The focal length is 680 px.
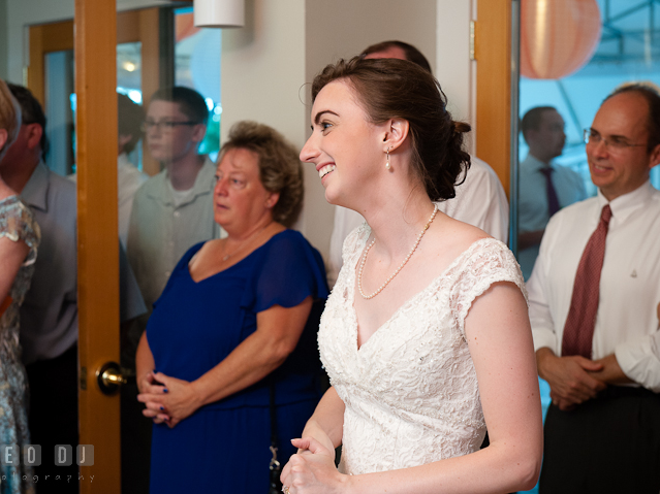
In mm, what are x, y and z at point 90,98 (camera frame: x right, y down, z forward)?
(-764, -475, 2188)

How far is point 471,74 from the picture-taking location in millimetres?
2735

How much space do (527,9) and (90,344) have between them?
2.00 meters

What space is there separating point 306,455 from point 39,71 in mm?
1631

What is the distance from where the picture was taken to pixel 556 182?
256 cm

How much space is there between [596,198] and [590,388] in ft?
2.27

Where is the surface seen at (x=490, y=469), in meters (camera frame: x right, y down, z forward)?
(0.26, 0.37, 1.11)

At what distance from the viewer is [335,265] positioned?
7.97ft

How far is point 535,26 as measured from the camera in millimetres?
2580

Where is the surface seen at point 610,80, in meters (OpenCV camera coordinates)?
(1.00, -0.59, 2.41)

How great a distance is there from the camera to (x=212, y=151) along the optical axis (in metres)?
2.67

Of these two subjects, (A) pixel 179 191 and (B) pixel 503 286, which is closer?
(B) pixel 503 286

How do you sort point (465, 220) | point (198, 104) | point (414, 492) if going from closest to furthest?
point (414, 492) → point (465, 220) → point (198, 104)

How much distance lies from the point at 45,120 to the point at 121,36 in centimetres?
38

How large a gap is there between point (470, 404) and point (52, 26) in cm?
181

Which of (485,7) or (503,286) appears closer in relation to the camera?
(503,286)

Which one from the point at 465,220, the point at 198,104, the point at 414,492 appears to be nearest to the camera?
the point at 414,492

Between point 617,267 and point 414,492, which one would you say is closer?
point 414,492

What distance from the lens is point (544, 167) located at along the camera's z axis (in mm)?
2598

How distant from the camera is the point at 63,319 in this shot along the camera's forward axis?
229cm

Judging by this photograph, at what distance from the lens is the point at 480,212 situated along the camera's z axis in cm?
220

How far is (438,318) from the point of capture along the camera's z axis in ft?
3.95

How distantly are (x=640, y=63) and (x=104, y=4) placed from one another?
5.97ft
